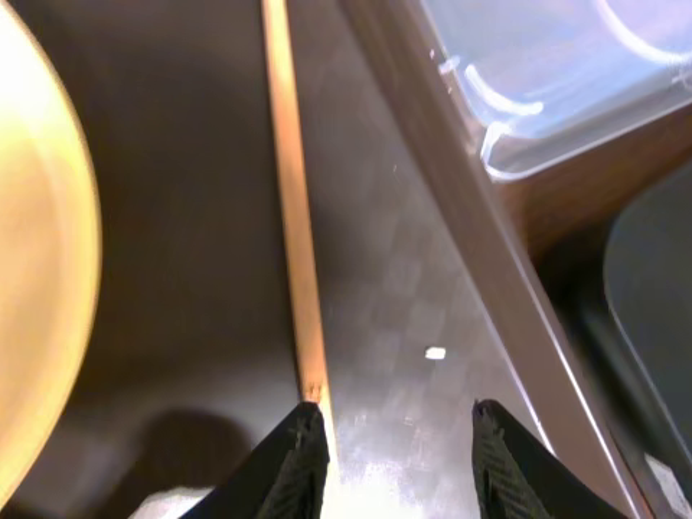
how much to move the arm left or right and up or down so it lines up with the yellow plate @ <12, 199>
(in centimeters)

left by 9.3, then up by 3.5

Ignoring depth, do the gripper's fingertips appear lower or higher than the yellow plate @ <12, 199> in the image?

lower

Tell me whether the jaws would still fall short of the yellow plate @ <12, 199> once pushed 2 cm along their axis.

yes

